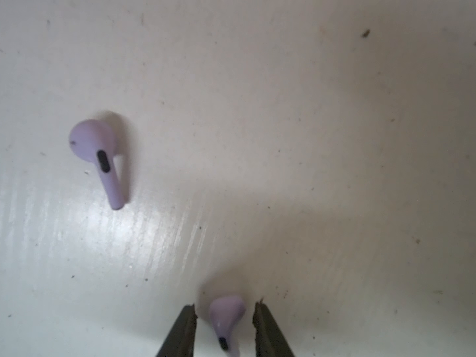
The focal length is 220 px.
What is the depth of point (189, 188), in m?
0.093
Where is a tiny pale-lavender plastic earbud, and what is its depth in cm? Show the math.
Position in the image: (226, 310)
Endpoints: (209, 314), (235, 325)
Size in pixels = √((235 − 209)² + (325 − 314)²) = 28 px
Real size ≈ 1.2 cm
Depth = focal length × real size / size in pixels = 220 × 1.2 / 28 = 9.4 cm
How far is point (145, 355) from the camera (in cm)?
10.7
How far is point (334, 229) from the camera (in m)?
0.098
